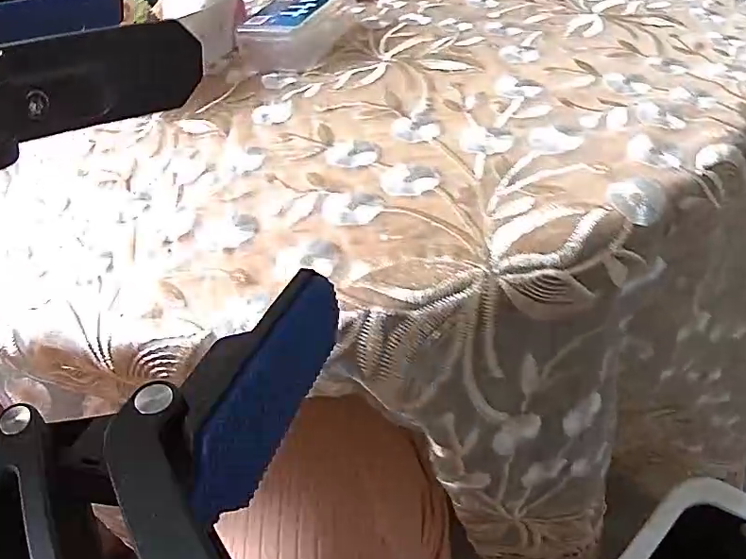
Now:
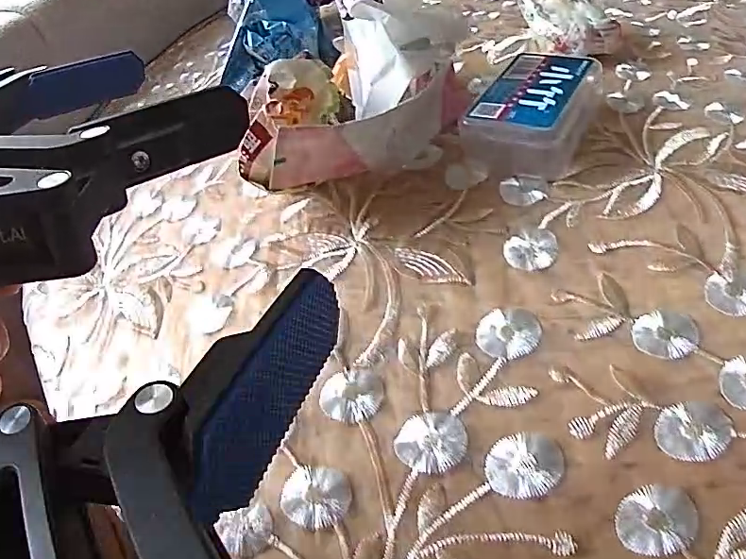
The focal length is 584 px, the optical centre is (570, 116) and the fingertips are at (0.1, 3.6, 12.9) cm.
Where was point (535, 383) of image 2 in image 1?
[250, 186]
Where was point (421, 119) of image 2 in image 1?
[213, 37]
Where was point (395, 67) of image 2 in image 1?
out of view
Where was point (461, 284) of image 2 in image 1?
[218, 136]
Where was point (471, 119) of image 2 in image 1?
[243, 28]
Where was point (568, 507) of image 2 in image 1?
[248, 256]
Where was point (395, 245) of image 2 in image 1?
[180, 119]
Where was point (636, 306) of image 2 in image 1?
[338, 140]
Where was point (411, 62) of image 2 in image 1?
out of view
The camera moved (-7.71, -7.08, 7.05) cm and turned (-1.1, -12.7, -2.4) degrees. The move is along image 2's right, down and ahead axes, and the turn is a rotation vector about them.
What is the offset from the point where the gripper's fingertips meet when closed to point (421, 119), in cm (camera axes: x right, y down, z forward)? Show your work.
Same point in image 1: (213, 37)
Lens distortion: too large to triangulate
Estimated depth ≈ 29.5 cm
Right of the camera ≈ -7.7 cm
Down from the camera ≈ 0.1 cm
From the fingertips = (right, down, depth) − fingertips = (-7.7, 0.1, 29.5) − (0.1, 3.6, 12.9) = (-7.8, -3.5, 16.6) cm
Between the fingers? no
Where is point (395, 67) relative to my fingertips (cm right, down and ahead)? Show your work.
Same point in image 1: out of view, so can't triangulate
Estimated depth ≈ 27.8 cm
Right of the camera ≈ -8.6 cm
Down from the camera ≈ -2.4 cm
From the fingertips = (right, down, depth) − fingertips = (-8.6, -2.4, 27.8) − (0.1, 3.6, 12.9) = (-8.7, -6.0, 14.9) cm
Between the fingers? no
